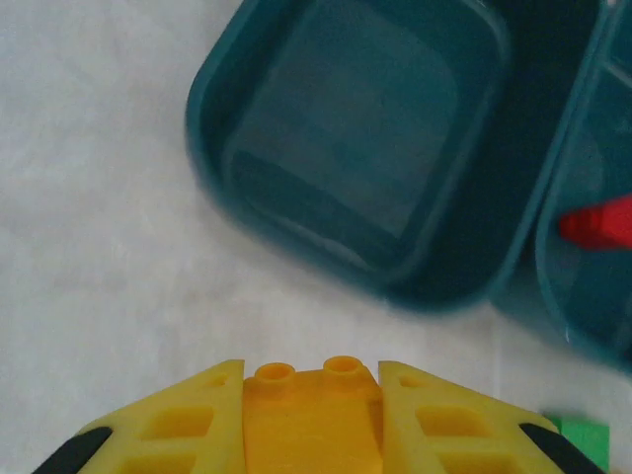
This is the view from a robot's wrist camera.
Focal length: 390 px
Operator: When you look at this photo, can you tell me which of the two, the spot at pixel (104,272) or the spot at pixel (397,80), is positioned farther away from the camera that took it?
Robot: The farther one is the spot at pixel (397,80).
Operator: Camera-to-spot at pixel (503,157) range?
Robot: Maybe 23 centimeters.
Operator: Less than 10 centimeters between the lens and the spot at pixel (405,358)?
Robot: no
